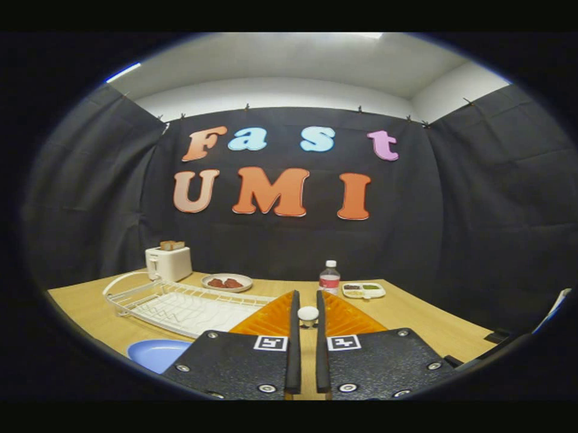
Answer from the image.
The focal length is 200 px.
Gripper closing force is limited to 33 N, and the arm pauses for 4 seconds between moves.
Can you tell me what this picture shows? A fisheye view over a gripper facing a wooden table with a white rack, a toaster, a plate of food, a bottle and a divided dish, with colorful letters reading "Fast UMI" on a black curtain behind.
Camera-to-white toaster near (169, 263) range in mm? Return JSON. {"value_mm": 663}
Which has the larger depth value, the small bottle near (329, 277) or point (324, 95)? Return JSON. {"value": "point (324, 95)"}
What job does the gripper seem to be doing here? It seems to be handling food or tableware on the table, though the exact task isn't clear.
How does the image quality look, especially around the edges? Fairly clear, with fisheye distortion and dark corners
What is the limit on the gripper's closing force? 33 N
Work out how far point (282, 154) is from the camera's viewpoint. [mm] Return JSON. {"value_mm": 952}
